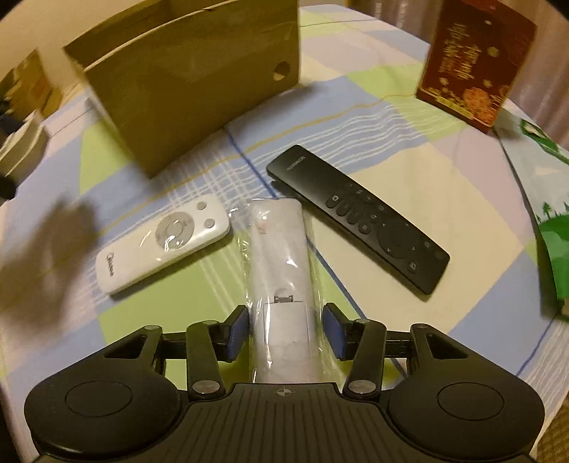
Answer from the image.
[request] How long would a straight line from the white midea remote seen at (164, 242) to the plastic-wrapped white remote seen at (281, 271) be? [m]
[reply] Around 0.089 meters.
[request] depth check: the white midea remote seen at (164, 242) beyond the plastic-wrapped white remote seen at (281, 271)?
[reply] Yep.
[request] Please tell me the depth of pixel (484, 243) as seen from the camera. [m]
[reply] Around 0.176 meters.
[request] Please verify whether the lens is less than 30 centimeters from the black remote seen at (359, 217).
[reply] Yep.
